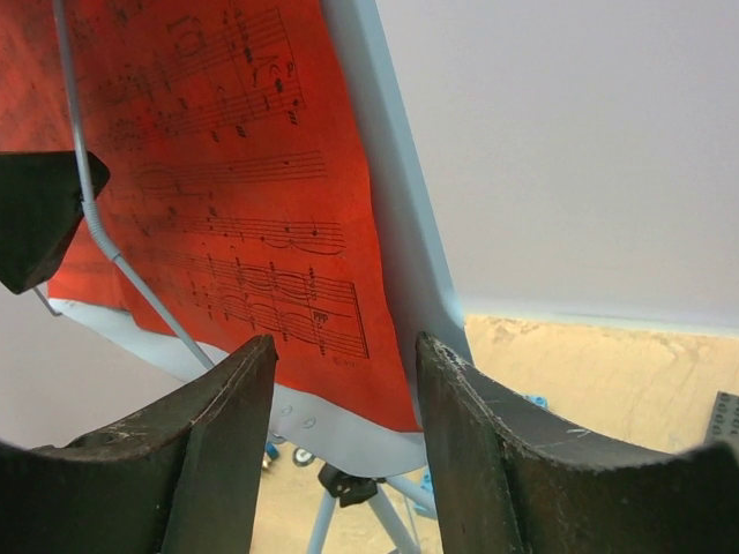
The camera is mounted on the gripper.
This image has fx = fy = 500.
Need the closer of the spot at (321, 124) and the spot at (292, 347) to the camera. The spot at (321, 124), by the look of it.
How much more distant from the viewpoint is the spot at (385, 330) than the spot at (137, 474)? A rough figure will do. Looks like 9 cm.
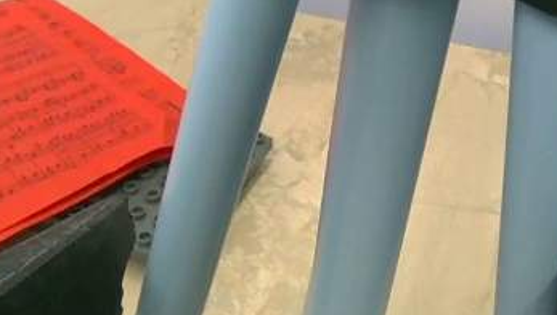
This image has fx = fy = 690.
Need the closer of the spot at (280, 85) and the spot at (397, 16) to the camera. The spot at (397, 16), by the look of it.
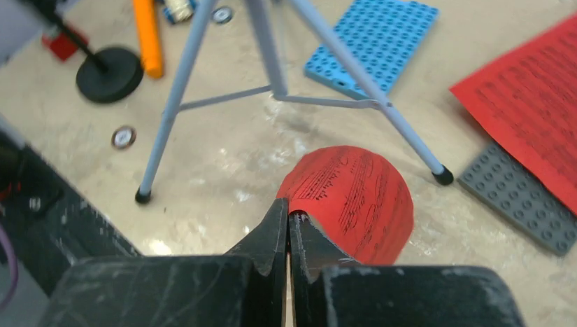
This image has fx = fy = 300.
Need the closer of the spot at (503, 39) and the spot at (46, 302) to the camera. The spot at (46, 302), by the look of it.
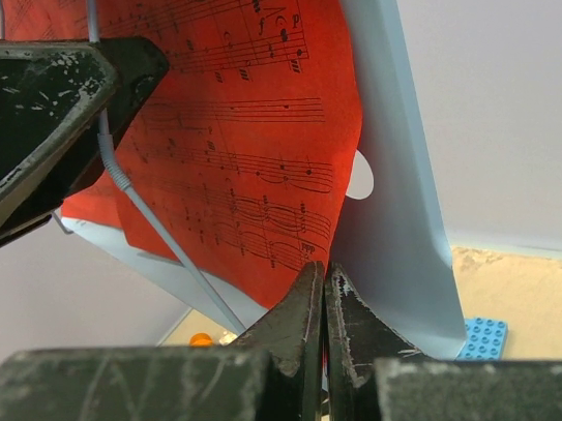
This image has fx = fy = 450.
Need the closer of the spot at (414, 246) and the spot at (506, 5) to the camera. The spot at (414, 246), by the look of it.
